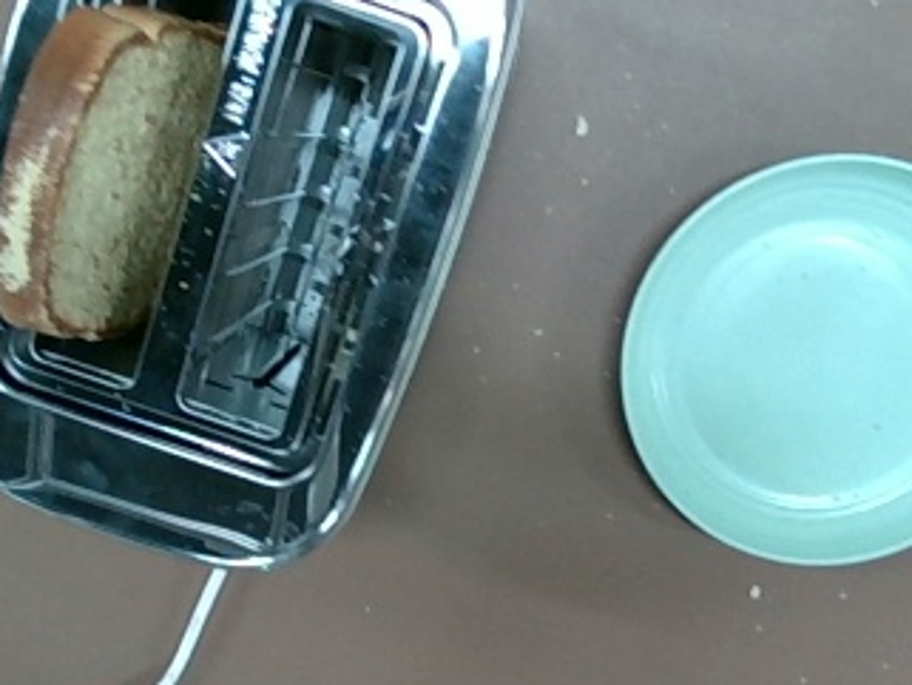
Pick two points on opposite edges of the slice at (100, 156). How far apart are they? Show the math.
Physical size ≈ 10.3 cm
Edges: (49, 337), (142, 9)
Size in pixels = √((142 - 49)² + (337 - 9)²) = 341 px
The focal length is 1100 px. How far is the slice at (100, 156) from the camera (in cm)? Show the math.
Distance from the camera = focal length × physical size / size in pixels = 1100 × 10.3 / 341 = 33.2 cm
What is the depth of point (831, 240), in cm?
52.0
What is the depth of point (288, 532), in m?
0.38
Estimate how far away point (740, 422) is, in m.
0.54
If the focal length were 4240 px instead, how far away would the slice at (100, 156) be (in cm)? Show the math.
Distance from the camera = focal length × physical size / size in pixels = 4240 × 10.3 / 341 = 128.1 cm
